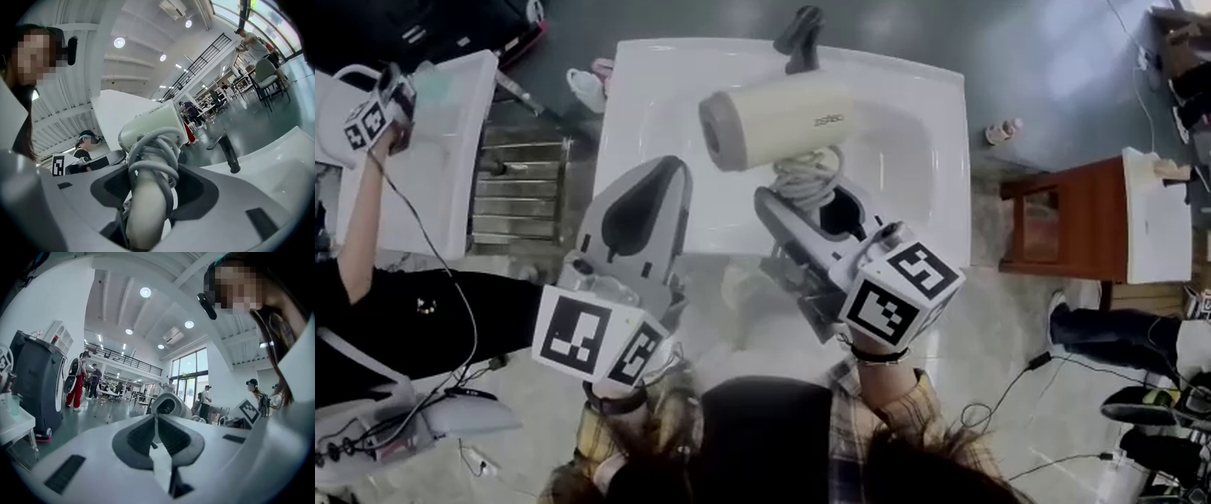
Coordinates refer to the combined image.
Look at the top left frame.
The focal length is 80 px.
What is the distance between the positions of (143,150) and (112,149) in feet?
4.791

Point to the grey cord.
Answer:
(156, 147)

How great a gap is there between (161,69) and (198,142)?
6664 millimetres

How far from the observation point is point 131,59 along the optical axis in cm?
409.7

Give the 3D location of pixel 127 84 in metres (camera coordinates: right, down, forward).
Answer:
(-2.525, -3.503, 5.769)

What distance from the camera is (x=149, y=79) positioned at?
263.67 inches

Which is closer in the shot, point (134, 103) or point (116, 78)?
point (134, 103)

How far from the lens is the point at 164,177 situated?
8.1 cm

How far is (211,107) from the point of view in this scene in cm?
141.5

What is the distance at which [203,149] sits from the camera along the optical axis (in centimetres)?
148.3

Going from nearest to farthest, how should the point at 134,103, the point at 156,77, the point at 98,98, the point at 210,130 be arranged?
1. the point at 98,98
2. the point at 210,130
3. the point at 134,103
4. the point at 156,77

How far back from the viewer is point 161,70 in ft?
19.276

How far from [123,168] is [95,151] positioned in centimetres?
463.3

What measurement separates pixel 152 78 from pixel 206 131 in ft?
21.789

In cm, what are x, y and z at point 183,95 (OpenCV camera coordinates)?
(197.6, -229.8, 533.1)

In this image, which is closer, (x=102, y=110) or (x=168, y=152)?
(x=168, y=152)

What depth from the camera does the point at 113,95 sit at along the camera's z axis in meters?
2.676

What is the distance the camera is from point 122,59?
3.709 m
